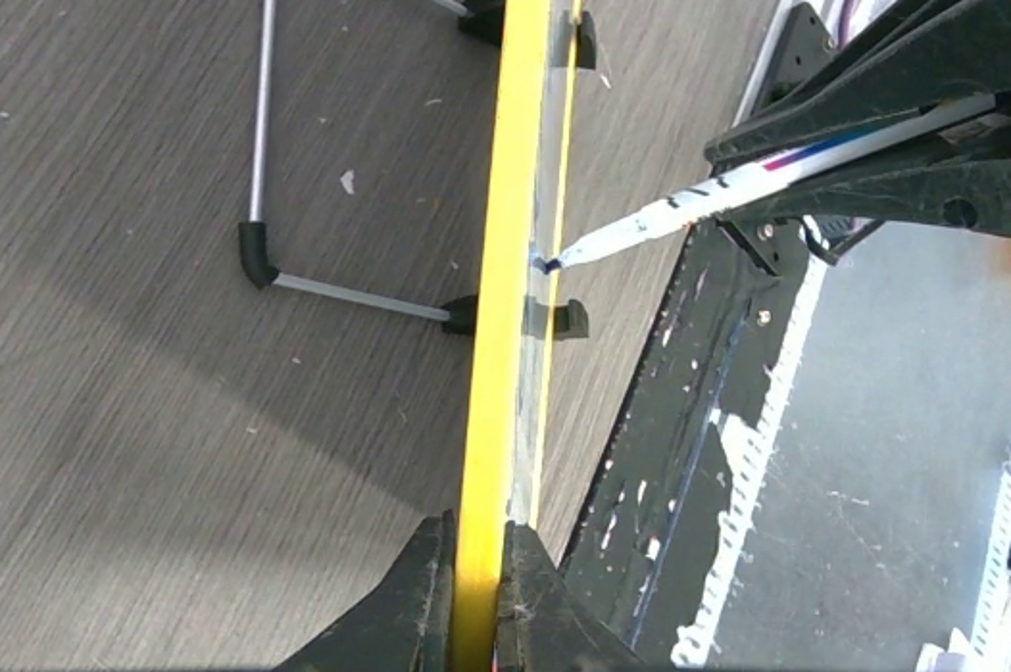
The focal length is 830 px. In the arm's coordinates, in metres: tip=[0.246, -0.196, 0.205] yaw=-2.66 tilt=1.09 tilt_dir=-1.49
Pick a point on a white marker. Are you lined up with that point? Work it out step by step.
White marker: at (756, 179)
Where the gripper would land if it went straight down: (161, 524)
Error right in the picture: about 0.105 m
Error up in the picture: about 0.095 m
Picture right, in the arm's axes = (cos(yaw), sin(yaw)) = (cos(-2.66), sin(-2.66)) = (-0.886, -0.463)
Picture up, in the arm's axes = (-sin(yaw), cos(yaw)) = (0.463, -0.886)
Move = error right * picture right + error up * picture up = 0.105 * (-0.886, -0.463) + 0.095 * (0.463, -0.886) = (-0.049, -0.133) m
New position = tip + move = (0.246, -0.196) + (-0.049, -0.133) = (0.197, -0.329) m
Length of the move = sqrt((-0.049)^2 + (-0.133)^2) = 0.142 m
Lined up (within 0.02 m)? 0.142 >= 0.02, so no
